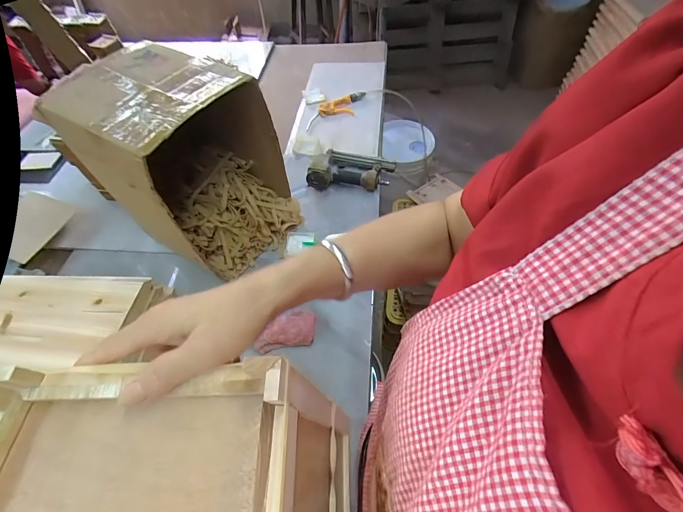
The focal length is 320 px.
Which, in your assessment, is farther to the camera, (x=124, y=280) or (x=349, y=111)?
(x=349, y=111)

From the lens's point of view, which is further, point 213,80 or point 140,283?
point 140,283

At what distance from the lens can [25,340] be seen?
599 mm

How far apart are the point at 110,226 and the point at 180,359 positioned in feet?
2.77

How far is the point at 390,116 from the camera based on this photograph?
1.96 metres

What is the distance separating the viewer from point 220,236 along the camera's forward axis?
77.7cm

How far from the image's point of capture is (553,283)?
153 millimetres

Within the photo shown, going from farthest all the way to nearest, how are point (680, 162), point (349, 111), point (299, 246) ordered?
1. point (349, 111)
2. point (299, 246)
3. point (680, 162)

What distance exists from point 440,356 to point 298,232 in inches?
26.49

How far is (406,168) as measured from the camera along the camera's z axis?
55.17 inches

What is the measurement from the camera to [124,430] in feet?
0.73

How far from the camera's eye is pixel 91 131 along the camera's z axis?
19.05 inches

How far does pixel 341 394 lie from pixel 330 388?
0.97 inches

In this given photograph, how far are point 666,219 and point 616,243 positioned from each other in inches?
0.71

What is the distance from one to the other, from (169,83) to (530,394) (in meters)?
0.66

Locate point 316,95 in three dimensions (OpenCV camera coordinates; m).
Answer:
(-0.088, -0.571, 1.148)

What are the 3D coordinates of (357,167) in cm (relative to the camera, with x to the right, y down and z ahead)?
(4.6, -25.5, 93.6)

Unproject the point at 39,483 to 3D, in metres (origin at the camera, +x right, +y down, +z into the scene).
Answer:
(-0.195, 0.147, 0.209)

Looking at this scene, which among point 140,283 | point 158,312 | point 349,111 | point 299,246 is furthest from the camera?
point 349,111

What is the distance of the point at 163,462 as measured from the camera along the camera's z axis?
212 mm

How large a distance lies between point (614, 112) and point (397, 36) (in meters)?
2.59

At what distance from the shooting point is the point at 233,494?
20.1 centimetres

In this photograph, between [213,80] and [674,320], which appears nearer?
[674,320]
